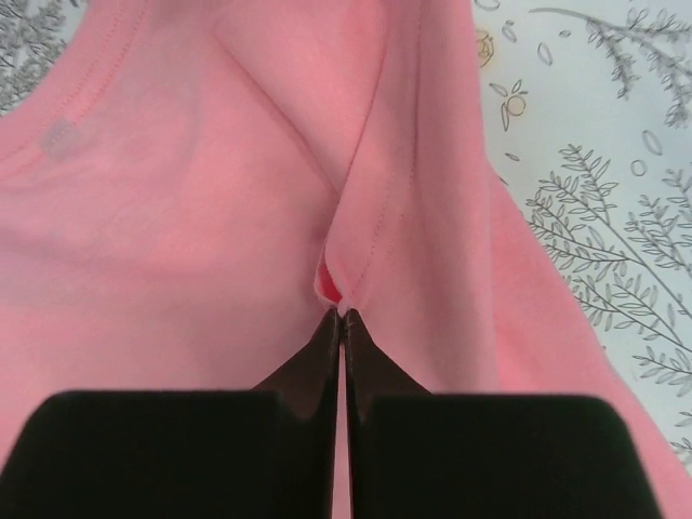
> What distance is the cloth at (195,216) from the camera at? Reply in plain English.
From where the picture was taken, the cloth at (195,216) is about 17.1 centimetres away.
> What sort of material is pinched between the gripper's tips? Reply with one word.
Fabric
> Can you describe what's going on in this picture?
A dark two-fingered gripper is closed on a fold of pink fabric, which looks like a garment with a stitched neckline. The fabric covers most of the view and lies on a white surface printed with grey leafy sprigs and a few small yellowish accents.
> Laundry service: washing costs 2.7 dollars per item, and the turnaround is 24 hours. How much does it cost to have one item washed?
2.7 dollars per item
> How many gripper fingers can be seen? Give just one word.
Two
